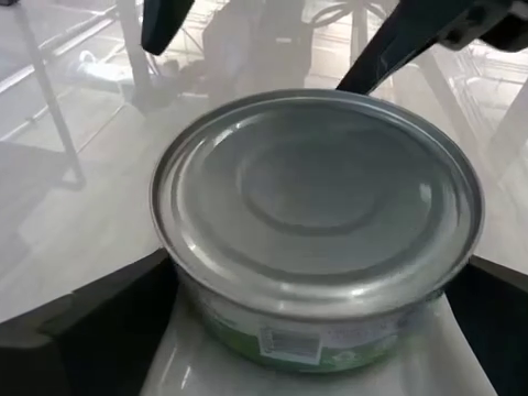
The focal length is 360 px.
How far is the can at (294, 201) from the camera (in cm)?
9.3
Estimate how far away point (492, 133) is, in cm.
18.5
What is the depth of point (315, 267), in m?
0.078
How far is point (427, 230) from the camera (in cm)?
8.4
